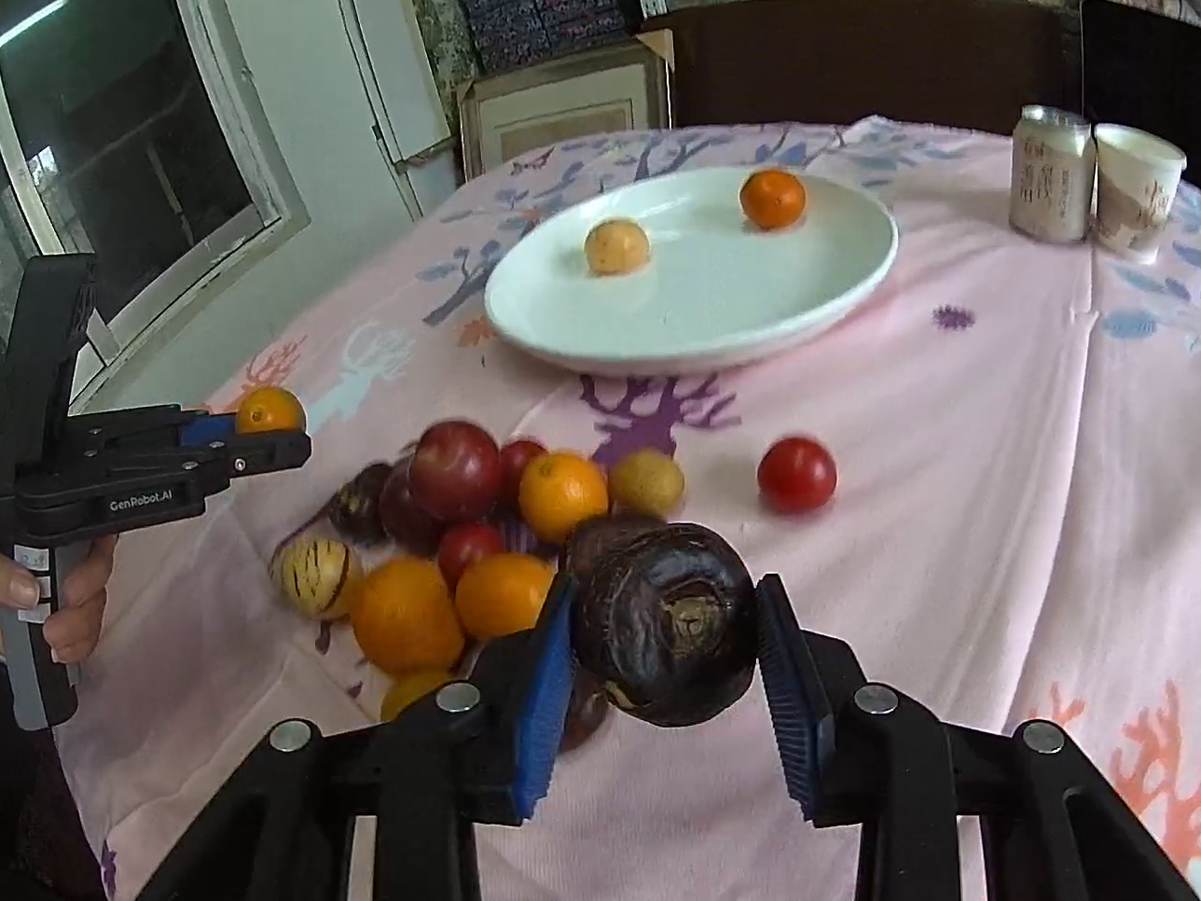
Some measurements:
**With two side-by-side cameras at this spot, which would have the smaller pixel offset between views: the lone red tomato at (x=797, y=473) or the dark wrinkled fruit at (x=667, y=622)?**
the lone red tomato

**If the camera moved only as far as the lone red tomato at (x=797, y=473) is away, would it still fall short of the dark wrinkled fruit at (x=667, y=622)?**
no

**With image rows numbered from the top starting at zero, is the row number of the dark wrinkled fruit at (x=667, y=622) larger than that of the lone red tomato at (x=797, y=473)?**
yes

